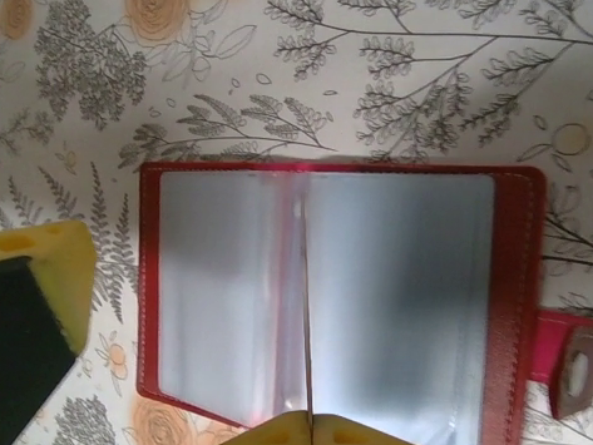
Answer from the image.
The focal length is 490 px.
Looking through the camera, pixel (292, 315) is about 179 millimeters away.
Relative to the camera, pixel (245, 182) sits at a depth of 188 millimeters.
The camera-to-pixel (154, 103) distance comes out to 217 millimeters.
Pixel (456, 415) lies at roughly 151 millimeters from the camera.
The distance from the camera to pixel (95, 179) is 239 millimeters.
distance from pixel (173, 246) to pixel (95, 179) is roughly 64 millimeters
